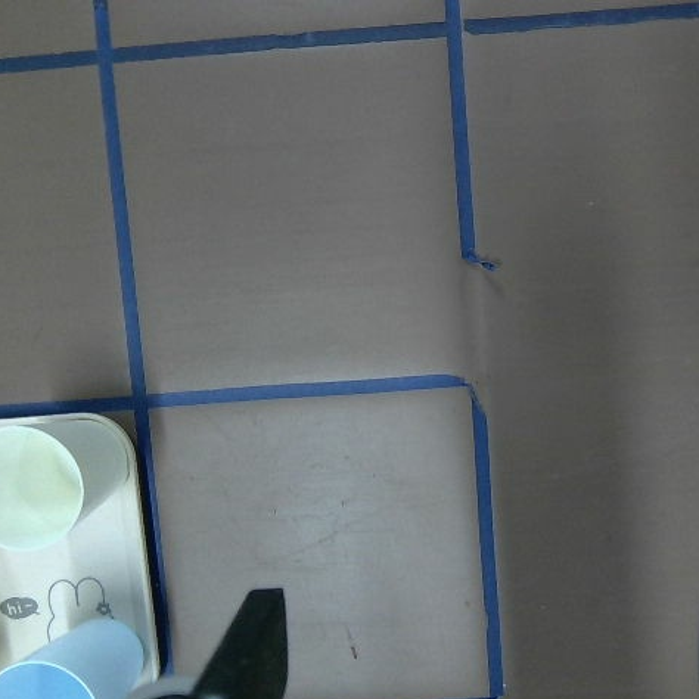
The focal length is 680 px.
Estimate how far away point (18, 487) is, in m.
0.45
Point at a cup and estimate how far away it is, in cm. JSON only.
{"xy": [42, 475], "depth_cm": 48.7}
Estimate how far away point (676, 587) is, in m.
0.49
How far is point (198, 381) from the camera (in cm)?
48.3
